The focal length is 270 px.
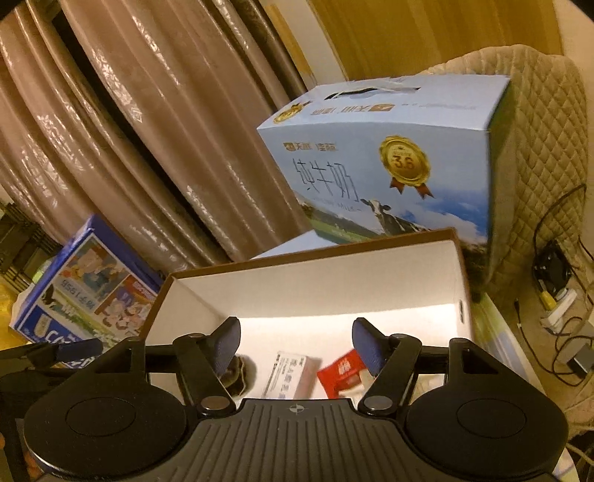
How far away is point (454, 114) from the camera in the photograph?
5.94 inches

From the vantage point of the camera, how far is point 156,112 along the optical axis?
3.379ft

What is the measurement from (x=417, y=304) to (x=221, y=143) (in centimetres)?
115.8

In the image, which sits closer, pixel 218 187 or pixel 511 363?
pixel 511 363

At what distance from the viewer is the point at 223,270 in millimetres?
312

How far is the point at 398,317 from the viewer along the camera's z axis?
0.294 m

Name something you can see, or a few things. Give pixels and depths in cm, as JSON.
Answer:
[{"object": "box", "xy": [315, 286], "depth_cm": 29.2}, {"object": "curtain", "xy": [148, 130], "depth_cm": 104.9}]

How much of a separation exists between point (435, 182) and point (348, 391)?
0.199 meters

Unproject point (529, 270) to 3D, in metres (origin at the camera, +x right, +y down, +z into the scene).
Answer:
(0.535, 0.032, 0.471)

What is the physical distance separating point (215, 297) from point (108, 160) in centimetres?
119.8

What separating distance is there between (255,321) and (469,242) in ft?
0.966

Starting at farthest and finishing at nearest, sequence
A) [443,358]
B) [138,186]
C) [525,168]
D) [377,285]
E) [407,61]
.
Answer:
[138,186] > [525,168] > [407,61] > [377,285] > [443,358]

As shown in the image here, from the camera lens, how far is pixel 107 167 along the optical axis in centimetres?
109.5

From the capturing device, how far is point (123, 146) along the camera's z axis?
3.472 ft

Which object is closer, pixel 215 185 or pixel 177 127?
pixel 177 127

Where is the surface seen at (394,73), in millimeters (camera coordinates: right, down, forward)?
(136, -256, 308)

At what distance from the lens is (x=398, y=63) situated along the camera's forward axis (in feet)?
0.978

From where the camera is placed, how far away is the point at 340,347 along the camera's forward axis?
0.997 ft
